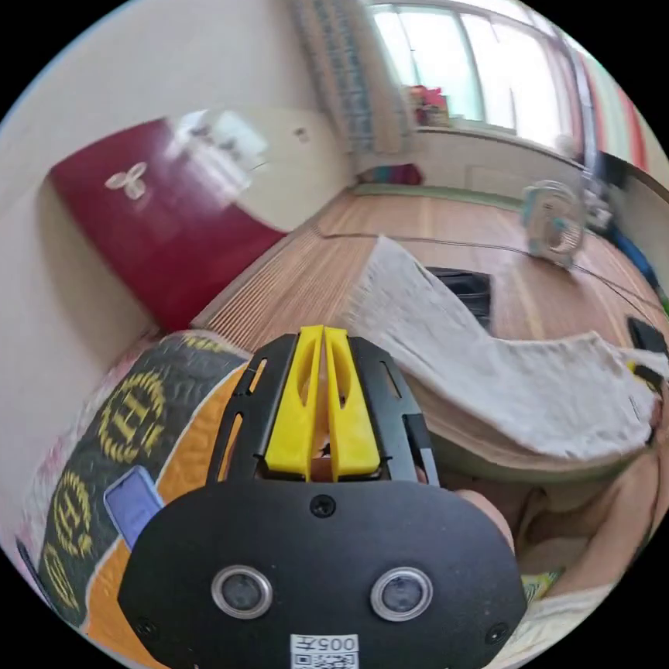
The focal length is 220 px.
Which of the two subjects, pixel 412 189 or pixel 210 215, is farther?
pixel 412 189

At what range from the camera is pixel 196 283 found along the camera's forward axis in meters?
0.650

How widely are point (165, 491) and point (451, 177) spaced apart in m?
2.789

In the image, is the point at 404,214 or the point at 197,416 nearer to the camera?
the point at 197,416

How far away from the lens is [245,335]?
0.769 metres

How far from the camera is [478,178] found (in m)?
1.586

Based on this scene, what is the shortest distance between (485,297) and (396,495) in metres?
0.757

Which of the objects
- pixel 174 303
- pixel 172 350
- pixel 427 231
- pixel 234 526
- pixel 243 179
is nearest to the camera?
pixel 234 526

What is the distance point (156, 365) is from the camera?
38.9cm

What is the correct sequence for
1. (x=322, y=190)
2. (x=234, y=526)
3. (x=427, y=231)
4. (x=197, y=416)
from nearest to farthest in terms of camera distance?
1. (x=234, y=526)
2. (x=197, y=416)
3. (x=427, y=231)
4. (x=322, y=190)

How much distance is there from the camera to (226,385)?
14.26 inches

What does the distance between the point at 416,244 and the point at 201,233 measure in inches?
39.17

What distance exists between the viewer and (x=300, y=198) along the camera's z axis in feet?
3.809

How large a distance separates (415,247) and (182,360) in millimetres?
1091

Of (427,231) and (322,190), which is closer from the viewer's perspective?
(427,231)

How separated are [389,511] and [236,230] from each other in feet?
3.163

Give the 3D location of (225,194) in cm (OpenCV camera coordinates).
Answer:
(-42.6, -56.0, 69.9)

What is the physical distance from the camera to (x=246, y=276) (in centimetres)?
82.8

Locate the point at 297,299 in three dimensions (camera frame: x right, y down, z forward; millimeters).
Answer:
(-148, -143, 869)

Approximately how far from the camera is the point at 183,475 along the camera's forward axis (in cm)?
25.4

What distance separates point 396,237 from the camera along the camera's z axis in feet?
3.680

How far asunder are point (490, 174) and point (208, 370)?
2.708 metres

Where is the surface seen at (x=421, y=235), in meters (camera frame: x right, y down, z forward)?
(0.494, -0.561, 1.109)
